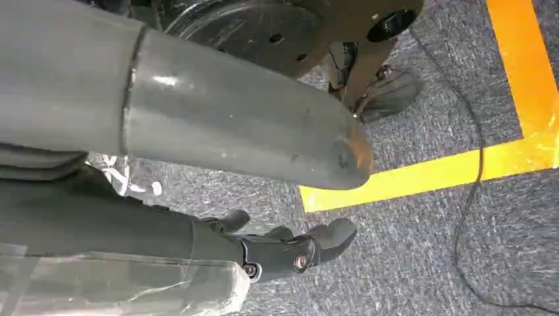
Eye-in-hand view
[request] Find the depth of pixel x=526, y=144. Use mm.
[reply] Approx. 511 millimeters
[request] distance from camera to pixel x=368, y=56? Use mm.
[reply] Approx. 345 millimeters
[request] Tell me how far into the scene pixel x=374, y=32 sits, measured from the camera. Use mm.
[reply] Approx. 291 millimeters
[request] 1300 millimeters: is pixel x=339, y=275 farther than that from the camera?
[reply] No
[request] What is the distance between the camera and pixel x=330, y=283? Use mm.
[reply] Approx. 691 millimeters
